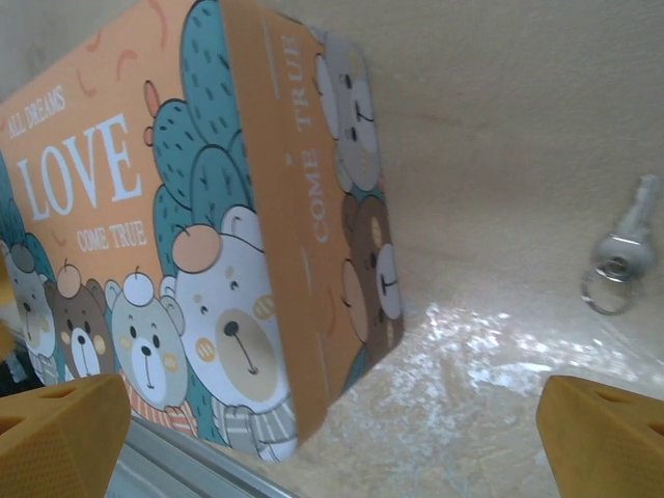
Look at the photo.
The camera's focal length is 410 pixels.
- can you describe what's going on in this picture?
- a colorful printed box with cartoon animals sits tilted on the left side of a pale, partly shiny surface, and a small metal object on a ring lies off to the right. two yellow-orange gripper fingers poke in from the bottom corners, and there's a grey metallic-looking strip along the lower left.
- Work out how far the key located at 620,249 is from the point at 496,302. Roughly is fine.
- 41 mm
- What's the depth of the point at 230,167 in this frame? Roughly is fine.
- 99 mm
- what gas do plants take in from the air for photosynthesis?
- carbon dioxide
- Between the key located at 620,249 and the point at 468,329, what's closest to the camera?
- The key located at 620,249
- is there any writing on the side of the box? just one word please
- yes
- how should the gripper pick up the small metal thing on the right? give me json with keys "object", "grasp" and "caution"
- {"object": "key with a ring", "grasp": "close the fingers across the wider head of the key", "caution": "it's thin and lies flat, so come in low and don't press hard into the surface"}
